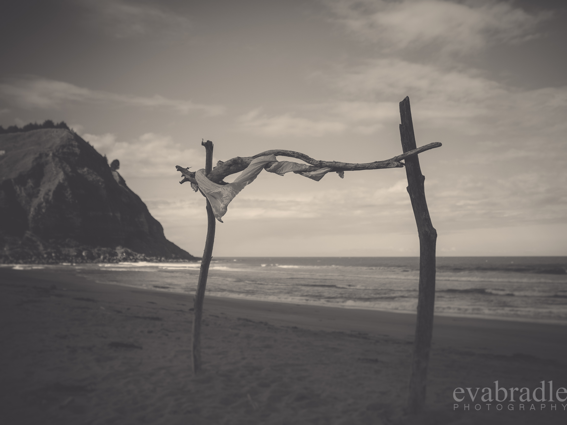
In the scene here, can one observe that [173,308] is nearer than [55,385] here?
No

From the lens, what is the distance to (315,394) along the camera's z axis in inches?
189

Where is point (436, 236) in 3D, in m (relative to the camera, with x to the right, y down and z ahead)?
(1.71, 0.27, 3.58)

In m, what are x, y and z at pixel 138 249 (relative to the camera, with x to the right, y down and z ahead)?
(-23.83, 6.06, 51.97)

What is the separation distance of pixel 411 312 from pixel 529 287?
1372 cm

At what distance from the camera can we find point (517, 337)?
9493mm

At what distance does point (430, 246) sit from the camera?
364cm

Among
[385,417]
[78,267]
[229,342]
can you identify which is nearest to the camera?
[385,417]

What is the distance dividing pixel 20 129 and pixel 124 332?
7177 centimetres

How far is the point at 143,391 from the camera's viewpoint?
4518 millimetres

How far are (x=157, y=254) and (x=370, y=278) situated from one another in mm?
40734

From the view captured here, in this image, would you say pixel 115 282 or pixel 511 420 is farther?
pixel 115 282

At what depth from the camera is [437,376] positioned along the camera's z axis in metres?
5.86

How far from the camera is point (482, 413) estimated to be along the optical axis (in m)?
4.41

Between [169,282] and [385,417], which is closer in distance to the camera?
[385,417]

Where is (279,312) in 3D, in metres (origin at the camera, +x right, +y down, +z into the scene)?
(-0.15, 4.20, 13.37)

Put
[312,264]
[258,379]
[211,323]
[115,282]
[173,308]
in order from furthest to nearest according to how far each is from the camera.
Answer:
[312,264] → [115,282] → [173,308] → [211,323] → [258,379]

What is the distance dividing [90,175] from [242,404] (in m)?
53.5

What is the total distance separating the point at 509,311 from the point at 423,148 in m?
14.9

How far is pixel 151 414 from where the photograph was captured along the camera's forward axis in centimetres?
391

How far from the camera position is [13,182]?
4204cm

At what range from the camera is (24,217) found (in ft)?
131

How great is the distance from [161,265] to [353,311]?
1555 inches
